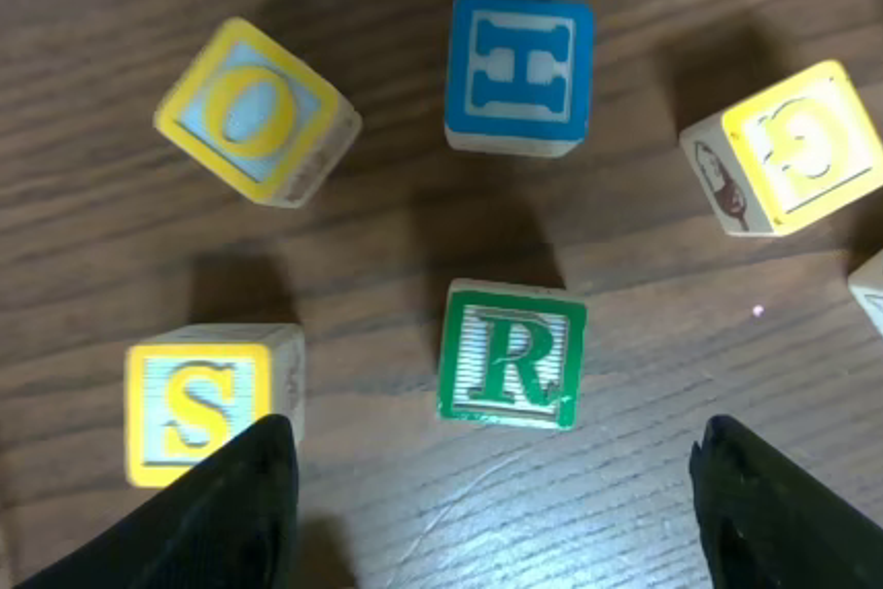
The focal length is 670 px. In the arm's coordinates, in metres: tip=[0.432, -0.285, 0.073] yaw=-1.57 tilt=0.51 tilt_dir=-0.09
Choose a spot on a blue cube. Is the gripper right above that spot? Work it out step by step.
Blue cube: at (523, 40)
Going straight down, the gripper lands at: (473, 390)
Gap right in the image ≈ 0.010 m
Gap up in the image ≈ 0.074 m
Image right, in the arm's axes = (cos(yaw), sin(yaw)) = (cos(-1.57), sin(-1.57)) = (0.001, -1.000)
Image up, in the arm's axes = (-sin(yaw), cos(yaw)) = (1.000, 0.001)
Move = gap right · image right + gap up · image up = 0.010 · (0.001, -1.000) + 0.074 · (1.000, 0.001) = (0.074, -0.010) m
New position = tip + move = (0.432, -0.285) + (0.074, -0.010) = (0.506, -0.295) m
Length of the move = √(0.074² + (-0.010)²) = 0.075 m
Lined up (within 0.02 m)? 0.075 ≥ 0.02, so no
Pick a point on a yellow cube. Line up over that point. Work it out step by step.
Yellow cube: at (213, 375)
Going straight down, the gripper lands at: (473, 390)
Gap right in the image ≈ -0.054 m
Gap up in the image ≈ 0.002 m
Image right, in the arm's axes = (cos(yaw), sin(yaw)) = (cos(-1.57), sin(-1.57)) = (0.001, -1.000)
Image up, in the arm's axes = (-sin(yaw), cos(yaw)) = (1.000, 0.001)
Move = gap right · image right + gap up · image up = -0.054 · (0.001, -1.000) + 0.002 · (1.000, 0.001) = (0.002, 0.054) m
New position = tip + move = (0.432, -0.285) + (0.002, 0.054) = (0.434, -0.231) m
Length of the move = √(0.002² + 0.054²) = 0.054 m
Lined up already (within 0.02 m)? 0.054 ≥ 0.02, so no
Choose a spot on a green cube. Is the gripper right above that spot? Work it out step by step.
Green cube: at (515, 324)
Going straight down, the gripper lands at: (473, 390)
Gap right in the image ≈ 0.009 m
Gap up in the image ≈ 0.014 m
Image right, in the arm's axes = (cos(yaw), sin(yaw)) = (cos(-1.57), sin(-1.57)) = (0.001, -1.000)
Image up, in the arm's axes = (-sin(yaw), cos(yaw)) = (1.000, 0.001)
Move = gap right · image right + gap up · image up = 0.009 · (0.001, -1.000) + 0.014 · (1.000, 0.001) = (0.014, -0.009) m
New position = tip + move = (0.432, -0.285) + (0.014, -0.009) = (0.446, -0.294) m
Length of the move = √(0.014² + (-0.009)²) = 0.017 m
Lined up (within 0.02 m)? 0.017 < 0.02, so yes
